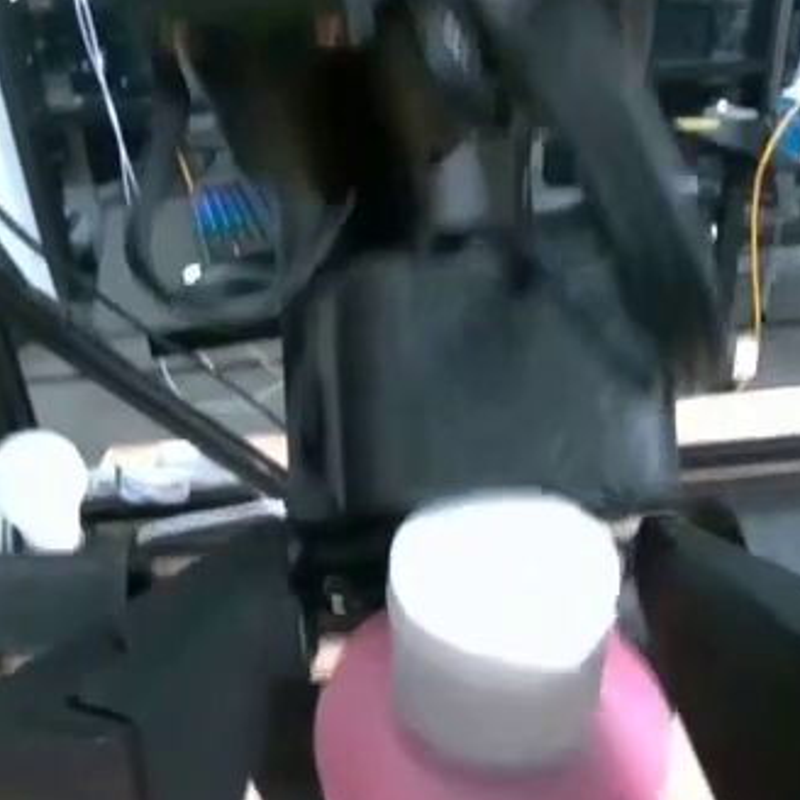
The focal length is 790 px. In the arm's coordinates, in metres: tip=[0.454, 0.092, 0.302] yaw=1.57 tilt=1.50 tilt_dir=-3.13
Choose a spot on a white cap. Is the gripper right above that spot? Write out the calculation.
White cap: at (501, 598)
Where the gripper would land: (477, 543)
Error right in the image ≈ 0.002 m
Error up in the image ≈ -0.014 m
Image right, in the arm's axes = (cos(yaw), sin(yaw)) = (cos(1.57), sin(1.57)) = (0.001, 1.000)
Image up, in the arm's axes = (-sin(yaw), cos(yaw)) = (-1.000, 0.001)
Move = error right * image right + error up * image up = 0.002 * (0.001, 1.000) + (-0.014) * (-1.000, 0.001) = (0.014, 0.002) m
New position = tip + move = (0.454, 0.092) + (0.014, 0.002) = (0.468, 0.094) m
Length of the move = sqrt(0.014^2 + 0.002^2) = 0.014 m
Lined up (within 0.02 m)? 0.014 < 0.02, so yes
